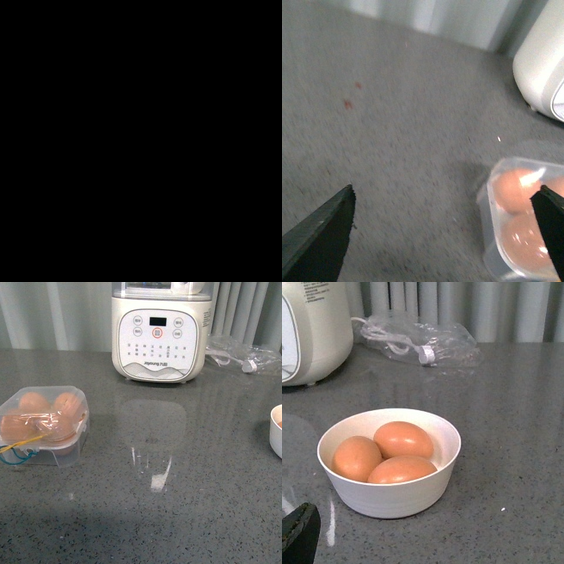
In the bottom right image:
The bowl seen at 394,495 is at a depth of 0.241 m.
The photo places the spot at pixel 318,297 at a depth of 0.451 m.
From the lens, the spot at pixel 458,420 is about 0.413 m away.
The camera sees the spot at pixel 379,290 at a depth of 0.677 m.
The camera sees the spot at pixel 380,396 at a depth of 0.478 m.
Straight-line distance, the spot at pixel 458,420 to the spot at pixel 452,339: 0.214 m.
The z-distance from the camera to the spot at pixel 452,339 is 0.577 m.
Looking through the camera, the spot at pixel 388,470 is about 0.254 m away.
